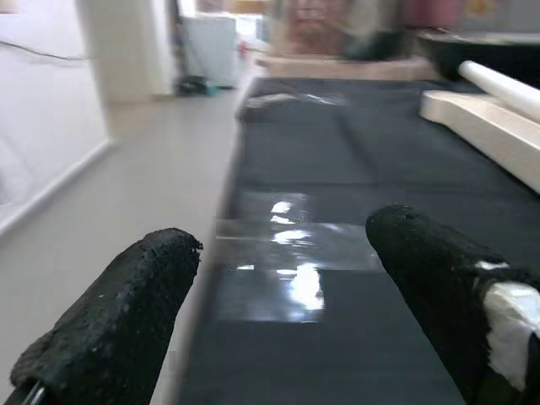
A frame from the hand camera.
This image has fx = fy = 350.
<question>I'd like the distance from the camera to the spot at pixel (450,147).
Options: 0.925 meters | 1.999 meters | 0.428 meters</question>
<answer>0.428 meters</answer>
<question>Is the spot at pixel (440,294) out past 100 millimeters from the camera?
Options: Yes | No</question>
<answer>No</answer>
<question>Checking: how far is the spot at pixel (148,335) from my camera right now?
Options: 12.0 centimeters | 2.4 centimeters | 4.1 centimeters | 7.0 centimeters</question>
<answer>7.0 centimeters</answer>
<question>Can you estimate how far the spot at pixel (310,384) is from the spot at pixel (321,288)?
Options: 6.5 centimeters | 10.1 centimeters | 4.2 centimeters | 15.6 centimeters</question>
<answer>6.5 centimeters</answer>
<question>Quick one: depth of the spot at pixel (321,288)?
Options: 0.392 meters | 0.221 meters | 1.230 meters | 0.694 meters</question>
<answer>0.221 meters</answer>
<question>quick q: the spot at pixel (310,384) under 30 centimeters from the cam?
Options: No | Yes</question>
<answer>Yes</answer>
